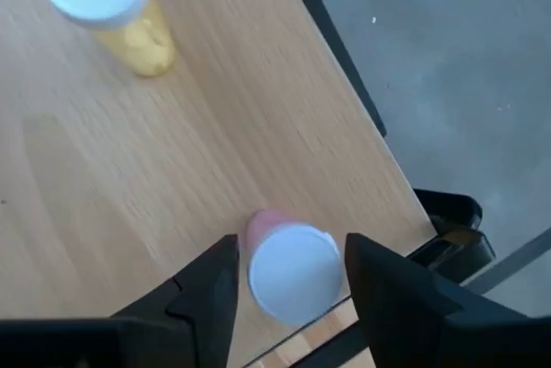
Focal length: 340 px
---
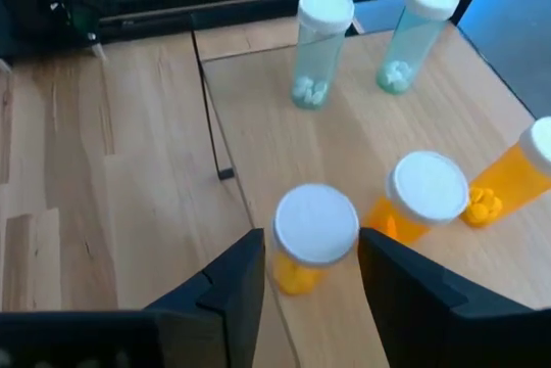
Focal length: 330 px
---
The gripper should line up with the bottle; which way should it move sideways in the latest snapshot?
Right.
